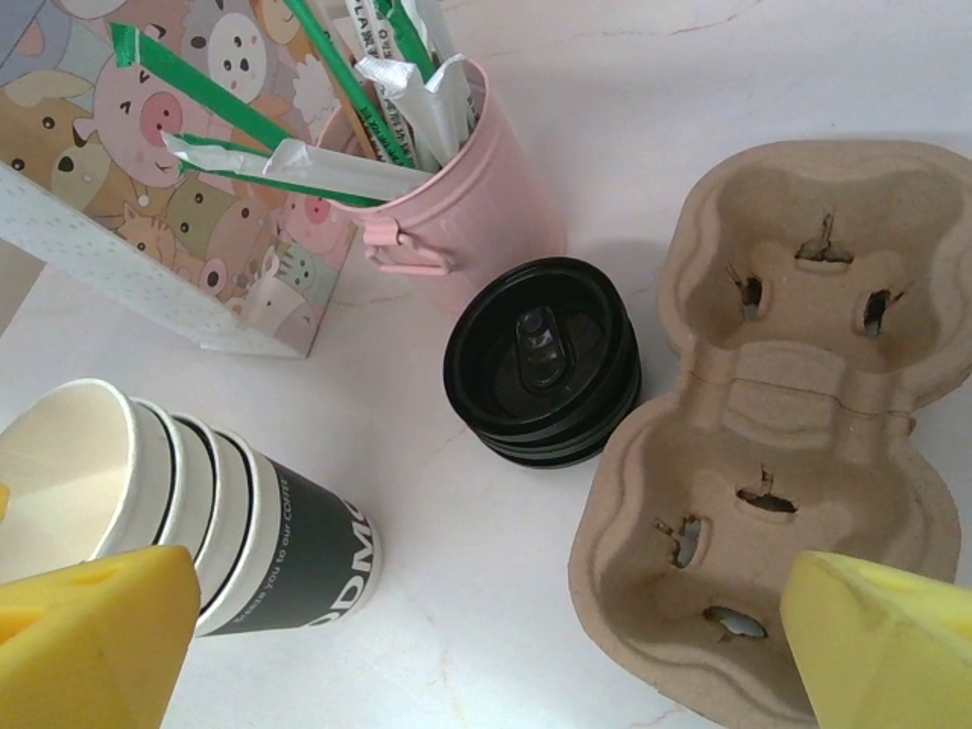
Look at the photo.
**How far do the arm's fingertips sit from the brown pulp cup carrier (inches)?**
Distance is 8.7 inches.

